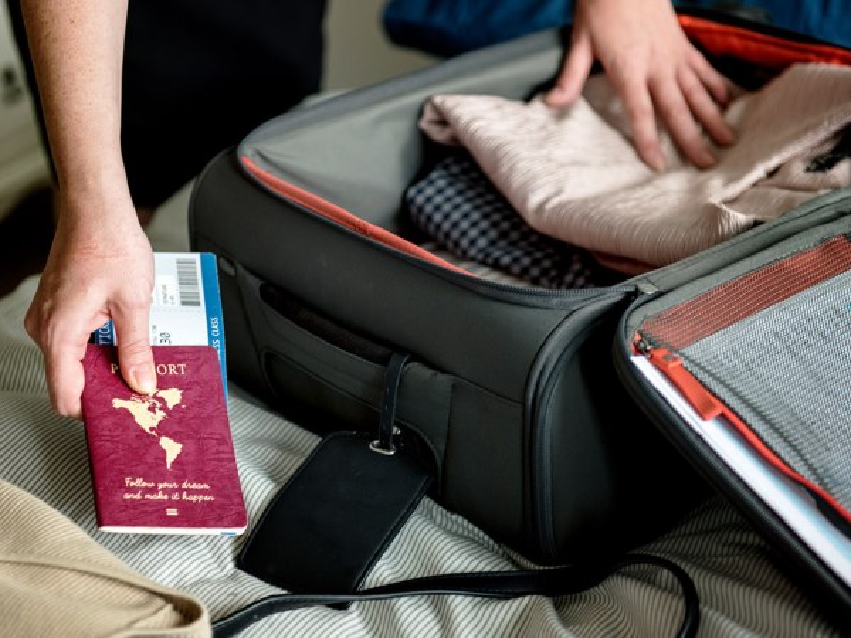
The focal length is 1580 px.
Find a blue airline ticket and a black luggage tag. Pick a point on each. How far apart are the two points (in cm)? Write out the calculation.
Blue airline ticket: pixel (182, 305), depth ≈ 109.9 cm
Black luggage tag: pixel (339, 509), depth ≈ 107.4 cm
Offset in the image plane ≈ 17.8 cm
Depth offset = 109.9 - 107.4 = 2.5 cm
Straight-line distance = √(offset in the image plane² + depth offset²) = √(17.8² + 2.5²) = 18.0 cm
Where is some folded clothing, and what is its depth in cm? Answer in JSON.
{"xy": [494, 230], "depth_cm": 129.2}
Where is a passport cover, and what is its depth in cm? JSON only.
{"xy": [162, 445], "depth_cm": 103.4}
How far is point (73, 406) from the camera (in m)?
1.043
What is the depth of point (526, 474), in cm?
104.3
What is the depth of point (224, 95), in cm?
167.6
